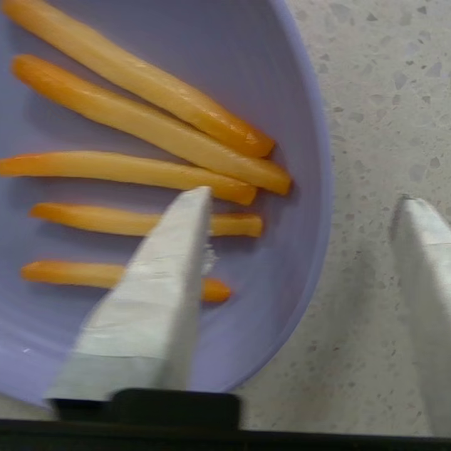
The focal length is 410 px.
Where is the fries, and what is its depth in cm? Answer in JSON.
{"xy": [142, 128], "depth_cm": 14.0}
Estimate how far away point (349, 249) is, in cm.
14.4
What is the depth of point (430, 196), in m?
0.131
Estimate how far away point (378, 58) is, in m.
0.117
